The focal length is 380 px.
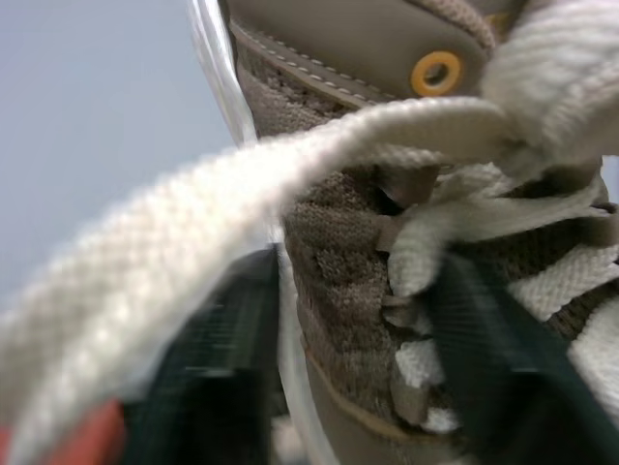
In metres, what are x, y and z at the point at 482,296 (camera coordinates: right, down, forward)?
(0.031, 0.012, 0.069)

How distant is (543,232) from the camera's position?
0.282ft

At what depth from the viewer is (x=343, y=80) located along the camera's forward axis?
0.273 feet

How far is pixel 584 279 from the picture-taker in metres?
0.085

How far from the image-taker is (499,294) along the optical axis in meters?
0.070

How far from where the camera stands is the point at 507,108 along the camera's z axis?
2.74 inches

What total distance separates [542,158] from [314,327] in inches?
2.60

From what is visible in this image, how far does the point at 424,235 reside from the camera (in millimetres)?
79

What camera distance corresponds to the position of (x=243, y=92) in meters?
0.108

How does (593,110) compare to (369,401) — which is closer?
(593,110)

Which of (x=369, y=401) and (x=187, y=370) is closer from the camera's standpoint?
(x=187, y=370)

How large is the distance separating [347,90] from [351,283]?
0.147ft

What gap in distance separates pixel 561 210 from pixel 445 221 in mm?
28

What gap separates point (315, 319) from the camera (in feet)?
0.330

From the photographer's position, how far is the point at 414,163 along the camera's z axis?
75 millimetres

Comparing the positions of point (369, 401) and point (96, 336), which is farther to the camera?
point (369, 401)

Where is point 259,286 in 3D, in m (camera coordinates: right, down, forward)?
(-0.010, 0.011, 0.074)

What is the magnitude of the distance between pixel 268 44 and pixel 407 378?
83 millimetres

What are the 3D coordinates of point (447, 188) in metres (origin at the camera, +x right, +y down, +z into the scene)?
(0.028, -0.008, 0.079)

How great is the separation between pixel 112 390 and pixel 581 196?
10.4 centimetres

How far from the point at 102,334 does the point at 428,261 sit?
0.214ft
